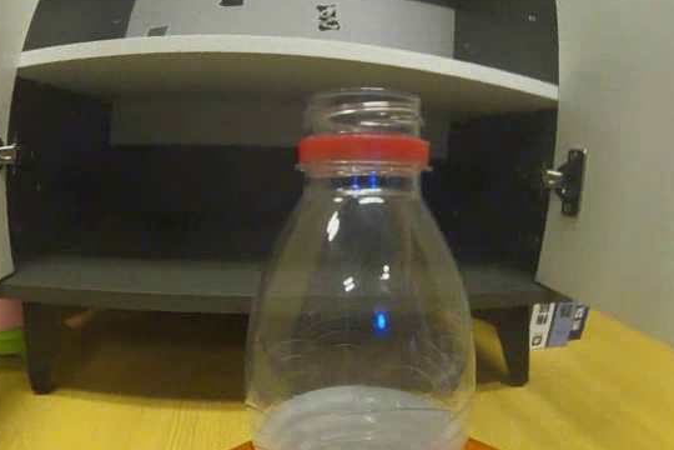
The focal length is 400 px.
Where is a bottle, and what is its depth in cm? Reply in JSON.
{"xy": [357, 345], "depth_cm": 8.1}
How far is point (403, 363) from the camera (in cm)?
8.2
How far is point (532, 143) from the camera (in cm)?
36.3
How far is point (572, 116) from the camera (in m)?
0.30
